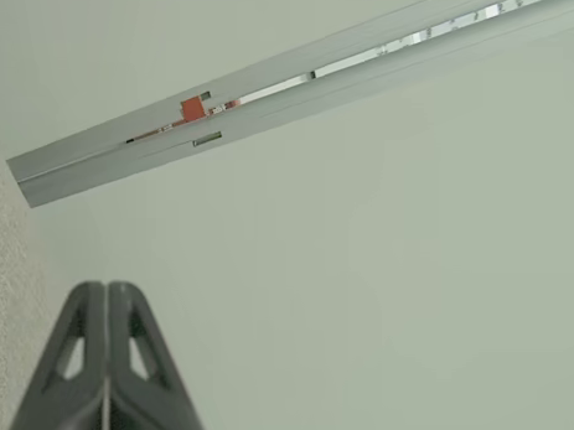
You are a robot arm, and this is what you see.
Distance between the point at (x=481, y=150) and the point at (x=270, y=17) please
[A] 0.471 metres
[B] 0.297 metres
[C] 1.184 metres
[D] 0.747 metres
B
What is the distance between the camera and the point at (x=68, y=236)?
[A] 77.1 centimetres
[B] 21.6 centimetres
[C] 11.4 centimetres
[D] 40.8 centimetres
A
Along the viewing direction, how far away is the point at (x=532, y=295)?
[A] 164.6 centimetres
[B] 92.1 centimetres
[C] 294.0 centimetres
B
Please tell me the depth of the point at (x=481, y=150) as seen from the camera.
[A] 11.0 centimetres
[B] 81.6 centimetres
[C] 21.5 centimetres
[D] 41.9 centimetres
B
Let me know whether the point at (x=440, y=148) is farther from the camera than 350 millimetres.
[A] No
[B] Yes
B
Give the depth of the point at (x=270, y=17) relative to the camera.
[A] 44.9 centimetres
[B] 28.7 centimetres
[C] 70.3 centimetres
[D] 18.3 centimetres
C
